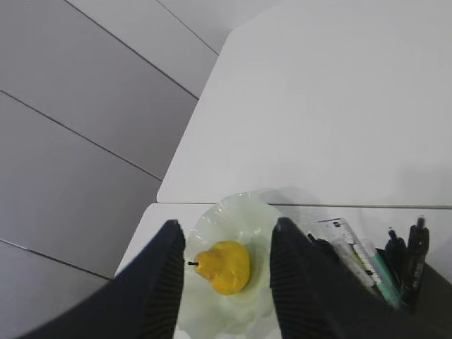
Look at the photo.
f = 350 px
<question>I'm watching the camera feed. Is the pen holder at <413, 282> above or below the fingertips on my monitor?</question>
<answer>below</answer>
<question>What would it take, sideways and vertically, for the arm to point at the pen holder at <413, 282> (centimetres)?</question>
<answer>13.6 cm to the right, then 11.1 cm down</answer>
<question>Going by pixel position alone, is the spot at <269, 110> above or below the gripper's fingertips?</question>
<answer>above</answer>
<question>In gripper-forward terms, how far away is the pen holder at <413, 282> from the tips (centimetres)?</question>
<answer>approx. 8.6 cm</answer>
